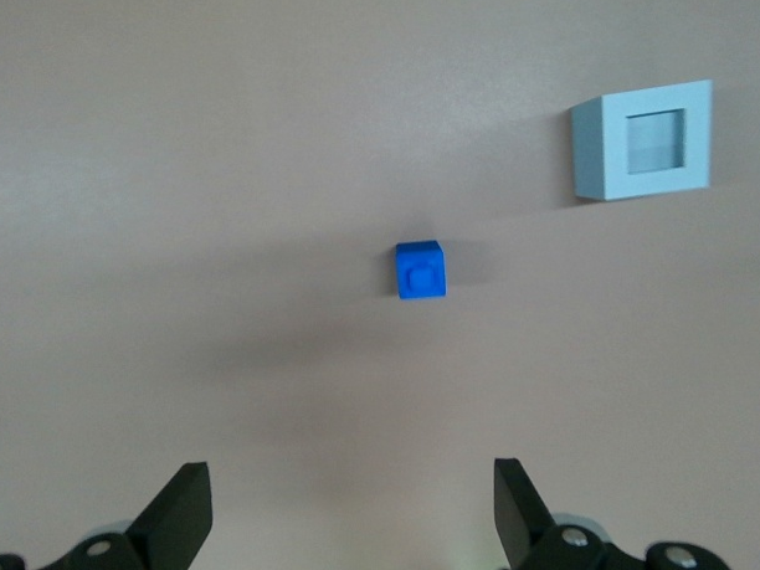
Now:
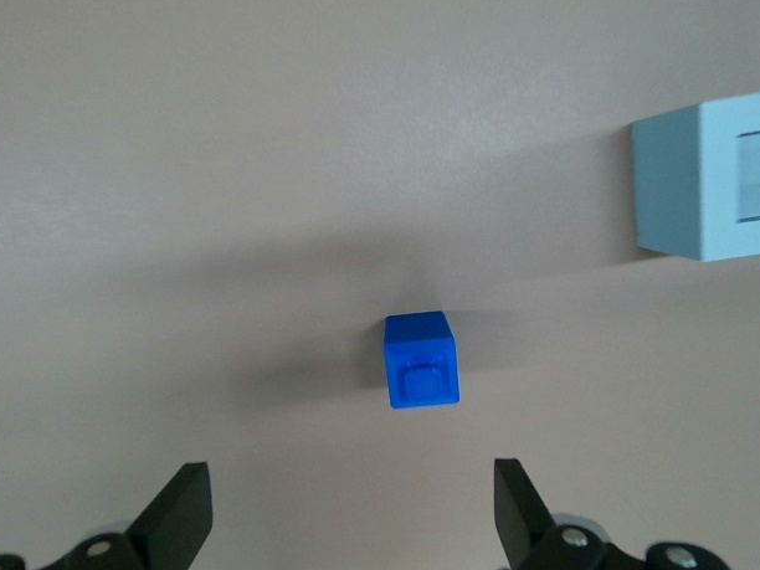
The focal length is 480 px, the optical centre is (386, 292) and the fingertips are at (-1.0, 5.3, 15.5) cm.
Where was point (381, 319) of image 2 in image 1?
[393, 246]
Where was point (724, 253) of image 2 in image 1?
[619, 194]
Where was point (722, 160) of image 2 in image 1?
[616, 133]
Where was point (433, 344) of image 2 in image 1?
[428, 254]
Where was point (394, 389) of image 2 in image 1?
[402, 283]
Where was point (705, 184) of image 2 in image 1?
[606, 148]
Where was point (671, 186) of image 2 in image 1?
[590, 151]
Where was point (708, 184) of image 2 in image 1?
[607, 148]
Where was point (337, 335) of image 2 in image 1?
[360, 259]
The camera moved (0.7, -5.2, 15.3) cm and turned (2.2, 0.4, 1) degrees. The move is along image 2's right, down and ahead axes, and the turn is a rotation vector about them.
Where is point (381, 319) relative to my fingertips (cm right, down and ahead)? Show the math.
Same point in image 1: (393, 246)
Lens distortion: small
Without the rotation = (393, 246) rotated by (-2.2, -0.4, -1) degrees = (389, 264)
Disparity in y = 264 − 319 = -55 px
Pixels from centre = 264 − 292 = -28 px
Depth = (focal length × move down − pixels from centre × move ahead) / disparity = (480 × (-5.2) − (-28) × 15.3) / (-55) = (-2496 − (-428.4)) / (-55) = -2067.6 / (-55) = 37.6 cm
Right of the camera = (x − centre x) × depth / focal length = (381 − 386) × 37.6 / 480 = -0.4 cm
Down from the camera = (y − centre y) × depth / focal length = (319 − 292) × 37.6 / 480 = 2.1 cm
From the fingertips = (right, down, depth) − fingertips = (-0.4, 2.1, 37.6) − (-1.0, 5.3, 15.5) = (0.6, -3.2, 22.1) cm
Between the fingers? no
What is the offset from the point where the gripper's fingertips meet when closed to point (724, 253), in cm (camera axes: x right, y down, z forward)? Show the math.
Same point in image 1: (619, 194)
Lens distortion: small
Without the rotation = (619, 194) rotated by (-2.2, -0.4, -1) degrees = (612, 209)
Disparity in x = 612 − 724 = -112 px
Pixels from centre = 612 − 386 = 226 px
Depth = (focal length × move right − pixels from centre × move ahead) / disparity = (480 × 0.7 − 226 × 15.3) / (-112) = (336 − 3457.8) / (-112) = -3121.8 / (-112) = 27.9 cm
Right of the camera ≈ 19.9 cm
Down from the camera ≈ -2.3 cm
From the fingertips = (right, down, depth) − fingertips = (19.9, -2.3, 27.9) − (-1.0, 5.3, 15.5) = (20.9, -7.6, 12.4) cm
Between the fingers? no
